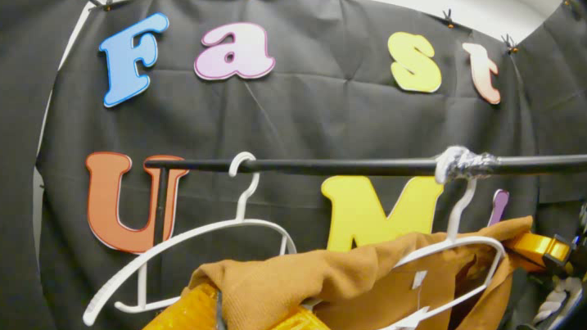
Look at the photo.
Let me know the depth of point (345, 169). Report lengths in inches.
Answer:
9.1in.
Looking at this photo, is point (340, 100) or point (219, 320) farther from where the picture was taken?
Answer:
Point (340, 100).
Length of the straight line joining point (219, 320) and point (92, 59) (inches)?
Answer:
33.7in.
Less than 20in between the lens and point (178, 37)?
Answer:
No.
depth from camera for point (244, 19)
Report lengths in inches.
Answer:
25.6in.
what depth is point (92, 59) at
Report lengths in inches.
Answer:
22.0in.
